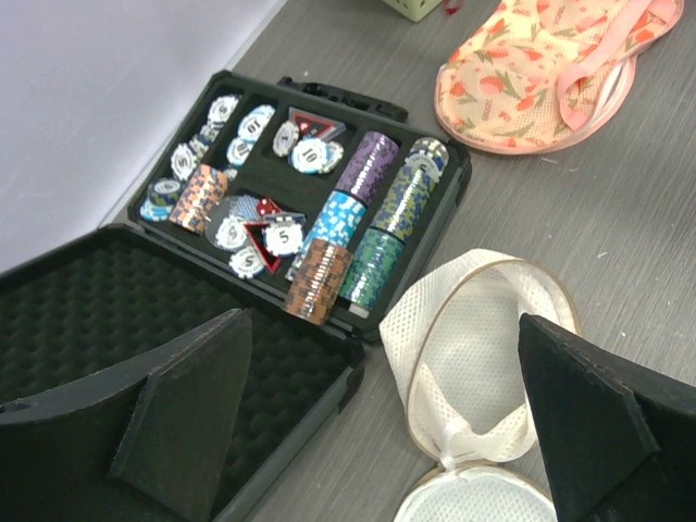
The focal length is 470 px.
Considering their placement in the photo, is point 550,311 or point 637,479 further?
point 550,311

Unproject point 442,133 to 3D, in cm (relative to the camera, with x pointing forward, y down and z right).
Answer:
(52.2, -14.4, 10.7)

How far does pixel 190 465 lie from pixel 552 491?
0.09m

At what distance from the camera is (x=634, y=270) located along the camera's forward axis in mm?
411

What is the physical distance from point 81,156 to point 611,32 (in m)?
0.62

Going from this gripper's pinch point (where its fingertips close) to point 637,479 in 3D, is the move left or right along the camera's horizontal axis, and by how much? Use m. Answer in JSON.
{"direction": "right", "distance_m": 0.037}

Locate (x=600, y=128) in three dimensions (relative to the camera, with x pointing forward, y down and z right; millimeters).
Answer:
(468, -138, 264)

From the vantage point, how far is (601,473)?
0.09 m

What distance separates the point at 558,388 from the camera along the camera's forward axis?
0.11 meters

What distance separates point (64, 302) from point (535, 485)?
457mm

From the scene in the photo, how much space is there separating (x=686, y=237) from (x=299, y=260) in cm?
36.1

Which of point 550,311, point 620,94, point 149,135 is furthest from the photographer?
point 149,135

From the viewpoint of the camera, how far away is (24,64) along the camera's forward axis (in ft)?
1.65

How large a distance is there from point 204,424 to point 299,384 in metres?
0.29

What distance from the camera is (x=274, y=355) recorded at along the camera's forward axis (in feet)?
1.39

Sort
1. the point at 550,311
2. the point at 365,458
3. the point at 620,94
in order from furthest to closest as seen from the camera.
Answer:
the point at 620,94 > the point at 365,458 > the point at 550,311

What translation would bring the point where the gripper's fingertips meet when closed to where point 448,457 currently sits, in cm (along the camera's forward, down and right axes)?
(22.6, 14.1, 7.1)

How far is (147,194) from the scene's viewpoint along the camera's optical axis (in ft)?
1.79

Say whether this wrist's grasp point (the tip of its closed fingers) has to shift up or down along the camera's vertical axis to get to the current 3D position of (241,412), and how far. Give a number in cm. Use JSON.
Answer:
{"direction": "down", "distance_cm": 10.1}

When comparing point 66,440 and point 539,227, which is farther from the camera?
point 539,227

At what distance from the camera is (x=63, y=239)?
622mm

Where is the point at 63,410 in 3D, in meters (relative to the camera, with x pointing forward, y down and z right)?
(0.071, 0.022, -0.041)

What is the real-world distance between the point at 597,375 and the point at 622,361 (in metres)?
0.01

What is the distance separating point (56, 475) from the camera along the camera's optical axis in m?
0.07

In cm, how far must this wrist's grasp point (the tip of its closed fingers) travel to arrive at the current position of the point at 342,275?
25.9

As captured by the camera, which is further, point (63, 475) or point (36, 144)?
point (36, 144)

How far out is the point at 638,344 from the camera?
0.39 m
